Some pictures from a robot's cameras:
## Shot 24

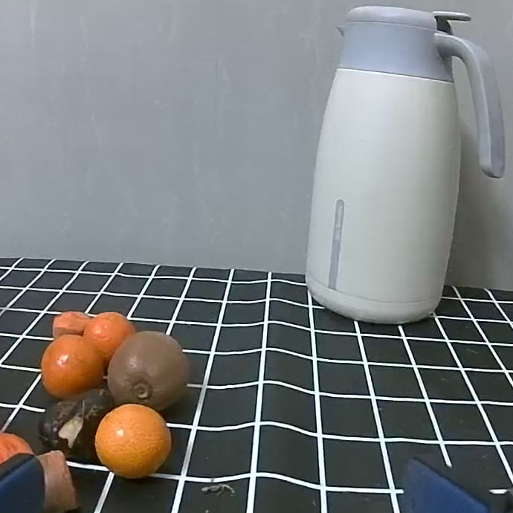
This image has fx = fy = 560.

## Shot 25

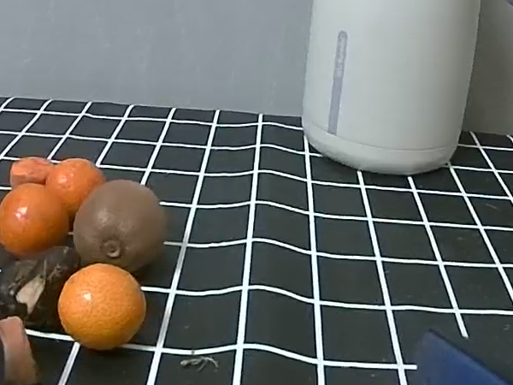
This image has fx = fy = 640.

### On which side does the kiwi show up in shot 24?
left

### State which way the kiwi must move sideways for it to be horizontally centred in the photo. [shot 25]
right

